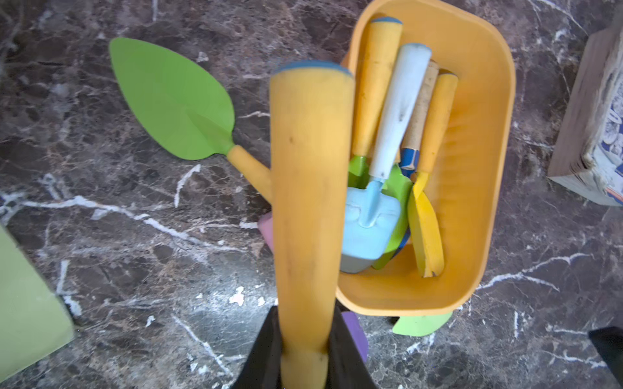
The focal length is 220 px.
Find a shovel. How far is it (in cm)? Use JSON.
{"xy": [178, 100], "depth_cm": 18.6}
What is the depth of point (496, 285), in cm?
30.4
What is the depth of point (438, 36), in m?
0.194
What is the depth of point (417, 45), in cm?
16.6
